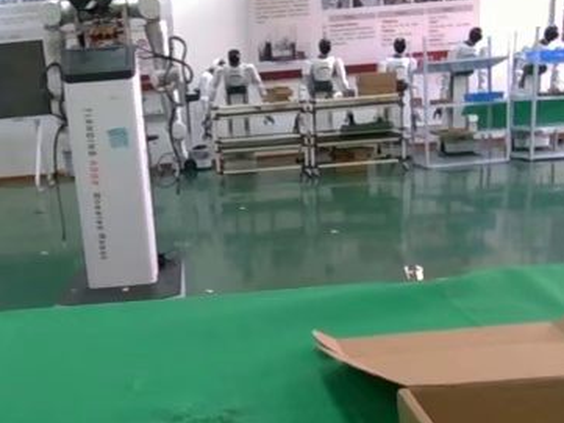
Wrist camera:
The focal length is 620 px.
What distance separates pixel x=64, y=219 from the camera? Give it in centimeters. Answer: 511.8 centimeters
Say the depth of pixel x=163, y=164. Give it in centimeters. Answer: 618.0 centimeters
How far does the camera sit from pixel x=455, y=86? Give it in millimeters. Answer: 6540 millimeters
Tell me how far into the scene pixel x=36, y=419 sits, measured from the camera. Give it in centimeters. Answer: 57.8 centimeters
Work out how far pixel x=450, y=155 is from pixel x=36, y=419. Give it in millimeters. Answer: 6319 millimeters
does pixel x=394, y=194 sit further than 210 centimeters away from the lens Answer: yep
